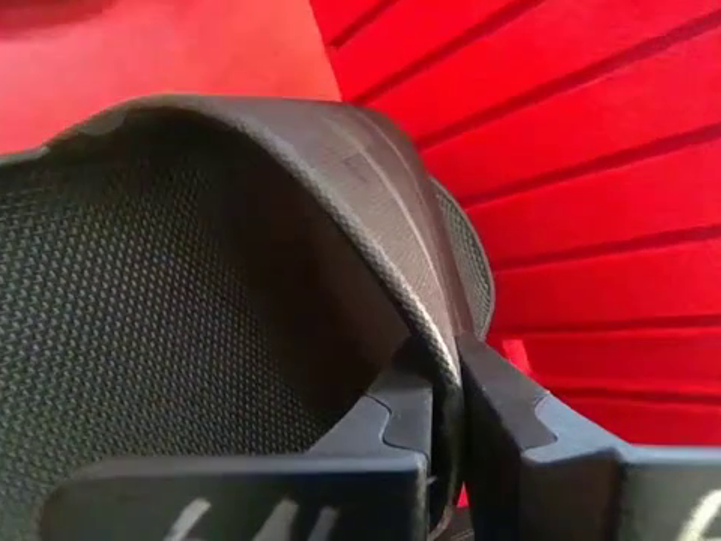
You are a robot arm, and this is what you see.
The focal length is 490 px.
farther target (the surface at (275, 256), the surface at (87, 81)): the surface at (87, 81)
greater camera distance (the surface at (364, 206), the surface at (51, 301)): the surface at (51, 301)
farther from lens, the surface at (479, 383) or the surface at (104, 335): the surface at (104, 335)
